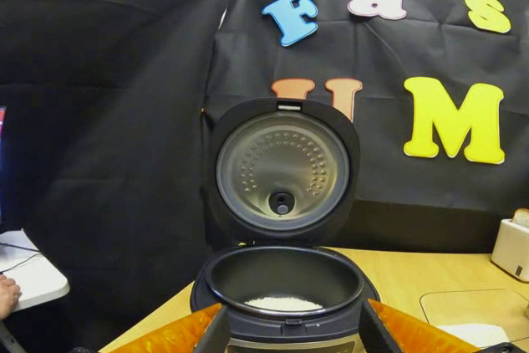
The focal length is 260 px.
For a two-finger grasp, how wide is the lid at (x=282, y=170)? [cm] 21.5cm, roughly.
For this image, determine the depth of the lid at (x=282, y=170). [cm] Estimated at 38.5cm.
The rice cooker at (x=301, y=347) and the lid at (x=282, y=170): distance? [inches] Around 10.7in, point to point.
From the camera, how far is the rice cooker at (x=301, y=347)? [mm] Maybe 191mm.
